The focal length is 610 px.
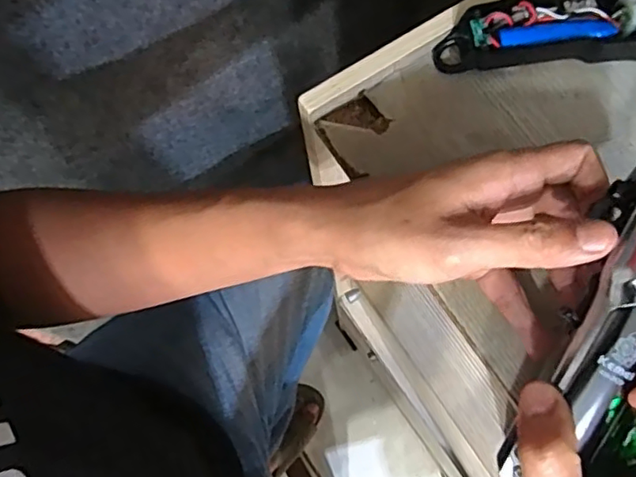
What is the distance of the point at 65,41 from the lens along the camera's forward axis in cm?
55.2

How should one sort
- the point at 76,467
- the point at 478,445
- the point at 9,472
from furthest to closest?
the point at 478,445 → the point at 76,467 → the point at 9,472

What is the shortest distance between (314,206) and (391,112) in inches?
3.98

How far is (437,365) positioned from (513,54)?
334mm

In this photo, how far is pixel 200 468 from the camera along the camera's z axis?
49.2 cm

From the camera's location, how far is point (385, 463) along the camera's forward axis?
117.0 centimetres

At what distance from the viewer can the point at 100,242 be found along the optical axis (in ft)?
1.210

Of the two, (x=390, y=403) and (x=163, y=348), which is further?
(x=390, y=403)

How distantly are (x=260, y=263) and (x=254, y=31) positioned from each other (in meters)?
0.428

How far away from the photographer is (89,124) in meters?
0.660

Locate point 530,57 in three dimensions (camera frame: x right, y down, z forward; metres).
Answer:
(0.128, -0.109, 0.353)

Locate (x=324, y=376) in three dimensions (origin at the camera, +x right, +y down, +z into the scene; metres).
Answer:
(0.017, 0.274, 1.213)

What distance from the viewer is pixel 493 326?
0.330 meters

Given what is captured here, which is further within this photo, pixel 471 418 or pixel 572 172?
pixel 471 418

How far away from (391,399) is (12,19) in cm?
92.3

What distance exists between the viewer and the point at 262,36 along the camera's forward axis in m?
0.705

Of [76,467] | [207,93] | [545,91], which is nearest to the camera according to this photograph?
[76,467]

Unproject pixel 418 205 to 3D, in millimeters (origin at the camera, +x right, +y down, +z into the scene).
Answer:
(47, -15, 277)

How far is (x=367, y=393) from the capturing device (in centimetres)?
119.7

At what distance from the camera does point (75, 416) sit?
0.340 m

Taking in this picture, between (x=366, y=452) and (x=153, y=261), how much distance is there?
0.929 m

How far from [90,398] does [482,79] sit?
0.311 m

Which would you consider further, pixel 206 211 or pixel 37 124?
pixel 37 124
